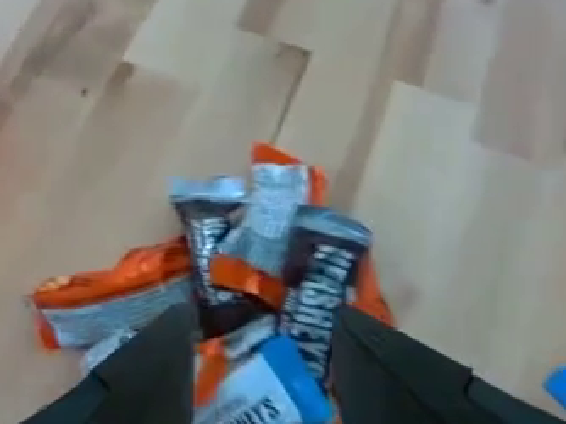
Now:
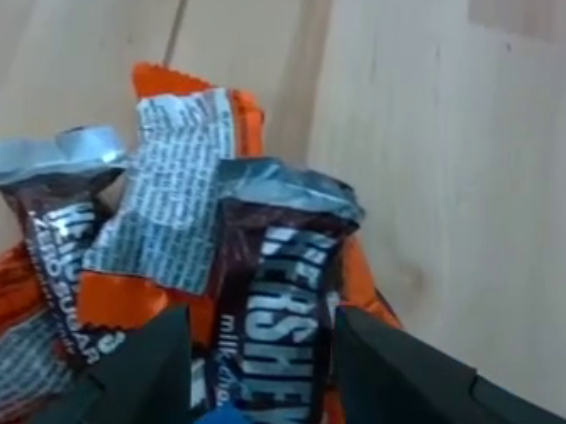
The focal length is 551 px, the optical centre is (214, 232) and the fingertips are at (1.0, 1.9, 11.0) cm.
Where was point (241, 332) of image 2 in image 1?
[297, 298]
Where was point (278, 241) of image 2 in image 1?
[324, 252]
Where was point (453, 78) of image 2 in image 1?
[454, 174]
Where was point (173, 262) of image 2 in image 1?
[266, 256]
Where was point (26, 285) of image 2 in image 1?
[185, 257]
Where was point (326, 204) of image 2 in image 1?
[354, 236]
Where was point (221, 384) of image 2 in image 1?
[282, 325]
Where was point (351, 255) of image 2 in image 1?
[366, 267]
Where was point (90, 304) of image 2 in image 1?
[217, 272]
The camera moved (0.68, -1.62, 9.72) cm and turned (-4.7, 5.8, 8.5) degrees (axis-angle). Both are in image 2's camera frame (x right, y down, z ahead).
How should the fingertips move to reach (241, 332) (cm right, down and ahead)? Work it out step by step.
In image 1: (297, 298)
Lens distortion: small
Without the rotation = (297, 298) rotated by (4.7, -5.8, -8.5) degrees = (246, 244)
Disparity in y = 244 - 332 = -88 px
Pixels from centre = 244 - 232 = 12 px
Depth = (focal length × move down - pixels from centre × move ahead) / disparity = (551 × (-1.62) - 12 × 9.72) / (-88) = (-892.62 - 116.64) / (-88) = -1009.26 / (-88) = 11.5 cm
Right of the camera = (x - centre x) × depth / focal length = (241 - 214) × 11.5 / 551 = 0.6 cm
Down from the camera = (y - centre y) × depth / focal length = (332 - 232) × 11.5 / 551 = 2.1 cm
Offset = (right, down, depth) - fingertips = (0.6, 2.1, 11.5) - (1.0, 1.9, 11.0) = (-0.4, 0.2, 0.5) cm
Between the fingers? yes
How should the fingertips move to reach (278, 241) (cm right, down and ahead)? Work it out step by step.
In image 1: (324, 252)
Lens distortion: small
Without the rotation = (324, 252) rotated by (4.7, -5.8, -8.5) degrees = (266, 195)
Disparity in y = 195 - 241 = -46 px
Pixels from centre = 195 - 232 = -37 px
Depth = (focal length × move down - pixels from centre × move ahead) / disparity = (551 × (-1.62) - (-37) × 9.72) / (-46) = (-892.62 - (-359.64)) / (-46) = -532.98 / (-46) = 11.6 cm
Right of the camera = (x - centre x) × depth / focal length = (278 - 214) × 11.6 / 551 = 1.3 cm
Down from the camera = (y - centre y) × depth / focal length = (241 - 232) × 11.6 / 551 = 0.2 cm
Offset = (right, down, depth) - fingertips = (1.3, 0.2, 11.6) - (1.0, 1.9, 11.0) = (0.3, -1.7, 0.6) cm
Between the fingers? maybe
